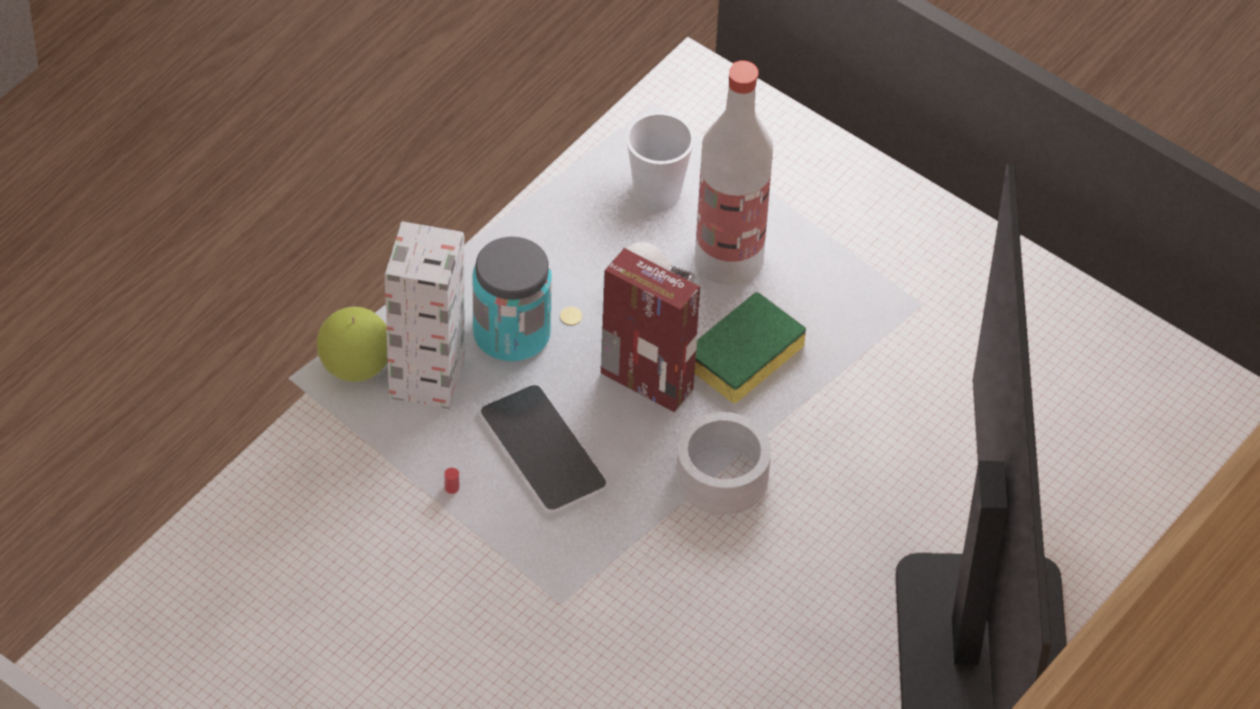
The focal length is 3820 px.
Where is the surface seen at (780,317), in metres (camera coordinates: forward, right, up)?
(4.073, 0.161, 0.040)

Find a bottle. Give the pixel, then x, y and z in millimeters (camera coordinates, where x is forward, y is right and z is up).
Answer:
(734, 186), at (4007, 110, 176)

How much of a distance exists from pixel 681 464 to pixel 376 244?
1483mm

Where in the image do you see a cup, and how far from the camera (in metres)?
(659, 158), 4.209 metres

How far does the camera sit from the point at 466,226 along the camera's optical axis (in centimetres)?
535.4

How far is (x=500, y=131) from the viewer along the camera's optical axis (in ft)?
17.93

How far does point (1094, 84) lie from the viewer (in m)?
5.55

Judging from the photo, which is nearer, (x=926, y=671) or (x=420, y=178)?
(x=926, y=671)

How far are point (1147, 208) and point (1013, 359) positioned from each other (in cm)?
59.5

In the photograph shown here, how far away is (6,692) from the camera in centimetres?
351.4

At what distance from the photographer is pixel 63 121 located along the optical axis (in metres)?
5.45

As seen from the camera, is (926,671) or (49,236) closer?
(926,671)

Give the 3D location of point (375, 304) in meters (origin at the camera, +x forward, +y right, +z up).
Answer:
(5.264, -0.350, 0.069)

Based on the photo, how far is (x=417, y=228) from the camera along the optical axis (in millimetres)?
3904

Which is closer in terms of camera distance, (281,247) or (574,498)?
(574,498)

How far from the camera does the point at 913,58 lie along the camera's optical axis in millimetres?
4240

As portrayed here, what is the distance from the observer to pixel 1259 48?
560.4cm

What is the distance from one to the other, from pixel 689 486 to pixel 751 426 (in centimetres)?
9.3

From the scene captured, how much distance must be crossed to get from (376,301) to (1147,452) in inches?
60.94
